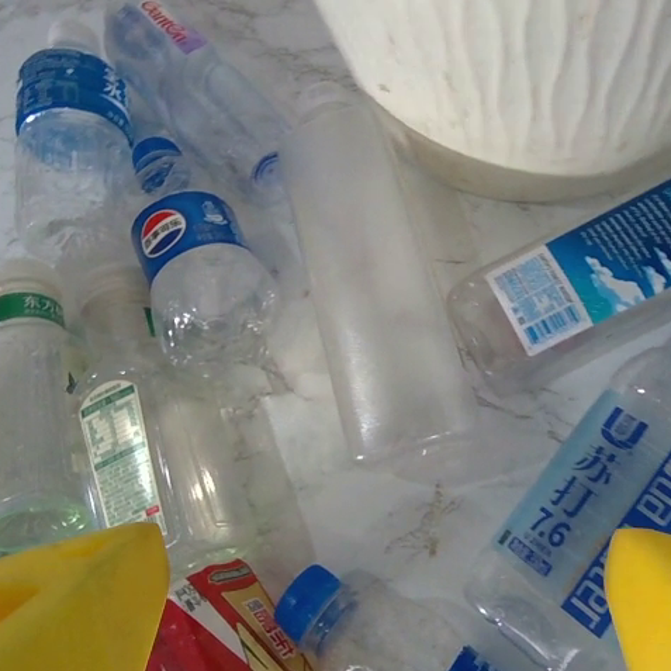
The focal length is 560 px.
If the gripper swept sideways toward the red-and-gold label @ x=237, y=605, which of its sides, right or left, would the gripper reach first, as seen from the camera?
Right
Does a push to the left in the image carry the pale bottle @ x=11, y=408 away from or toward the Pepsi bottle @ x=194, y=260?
Away from
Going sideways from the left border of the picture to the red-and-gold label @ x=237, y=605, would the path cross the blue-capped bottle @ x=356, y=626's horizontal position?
No
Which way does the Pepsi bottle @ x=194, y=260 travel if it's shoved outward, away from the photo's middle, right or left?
Left
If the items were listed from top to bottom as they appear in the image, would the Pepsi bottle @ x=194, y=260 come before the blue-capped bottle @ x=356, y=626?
Yes
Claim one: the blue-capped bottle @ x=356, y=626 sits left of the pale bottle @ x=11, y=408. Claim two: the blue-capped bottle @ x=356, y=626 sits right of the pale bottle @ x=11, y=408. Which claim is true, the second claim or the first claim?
The second claim
